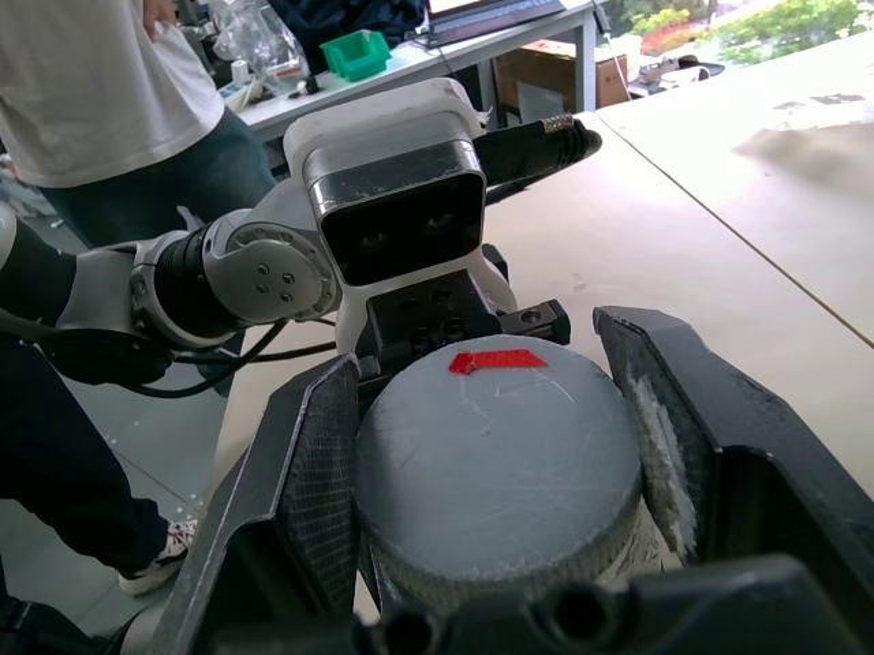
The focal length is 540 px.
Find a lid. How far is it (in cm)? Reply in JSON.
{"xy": [499, 464], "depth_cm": 8.2}
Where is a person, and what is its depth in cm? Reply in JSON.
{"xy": [123, 97], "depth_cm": 93.9}
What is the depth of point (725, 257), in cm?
37.8
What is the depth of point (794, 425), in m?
0.06
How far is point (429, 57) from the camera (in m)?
1.31
